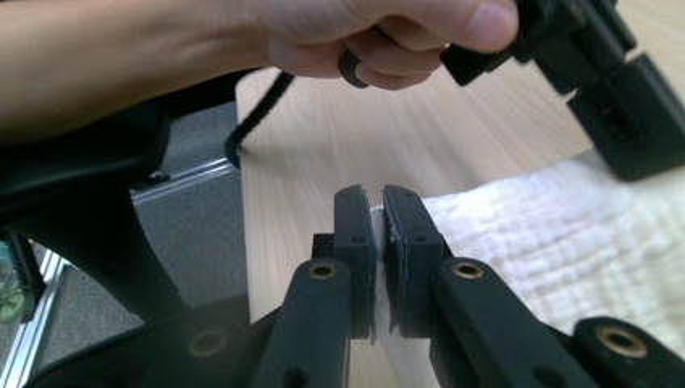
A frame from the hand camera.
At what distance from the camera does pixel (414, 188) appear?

24 cm.

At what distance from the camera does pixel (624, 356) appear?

5 cm.

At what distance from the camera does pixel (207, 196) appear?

123 cm.

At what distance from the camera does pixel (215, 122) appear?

151 cm.

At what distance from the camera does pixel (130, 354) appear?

37 cm.

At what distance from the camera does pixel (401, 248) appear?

8 cm.

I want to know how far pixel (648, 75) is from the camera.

12 cm.

